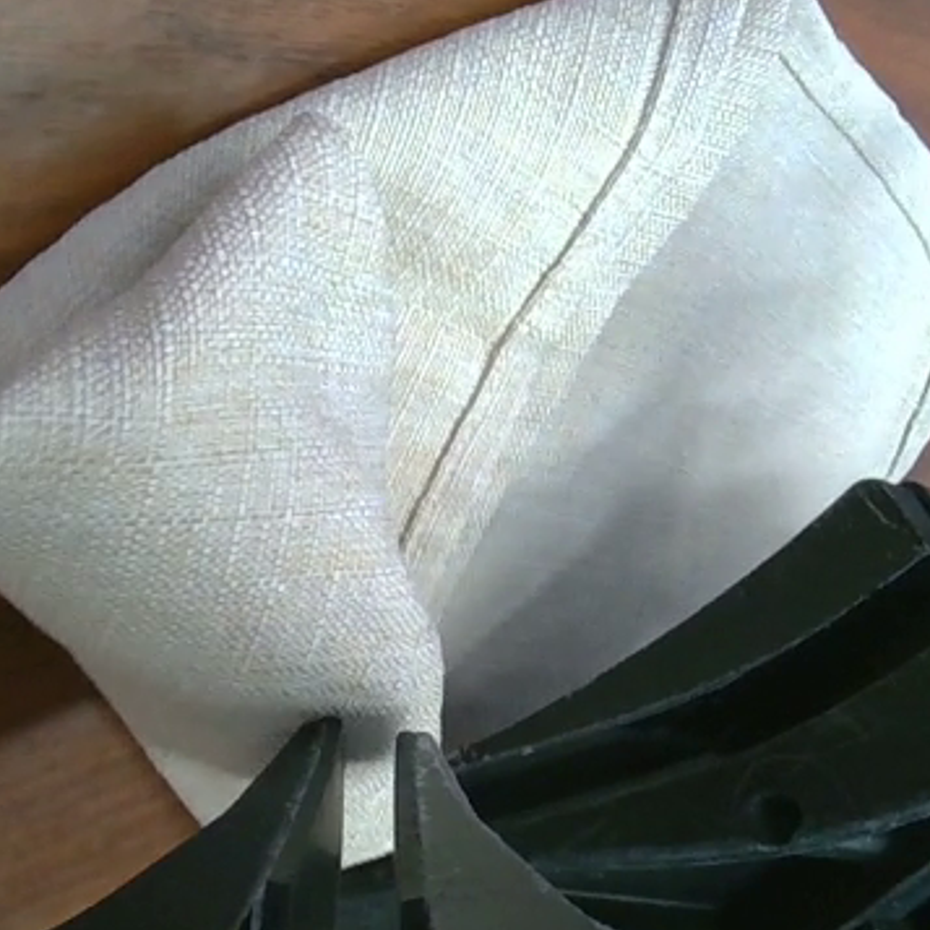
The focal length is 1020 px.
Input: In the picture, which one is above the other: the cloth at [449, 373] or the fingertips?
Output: The cloth at [449, 373]
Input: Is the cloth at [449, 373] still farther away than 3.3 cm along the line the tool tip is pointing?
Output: Yes
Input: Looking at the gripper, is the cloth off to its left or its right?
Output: Right
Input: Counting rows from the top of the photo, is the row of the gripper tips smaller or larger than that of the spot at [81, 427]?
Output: Larger
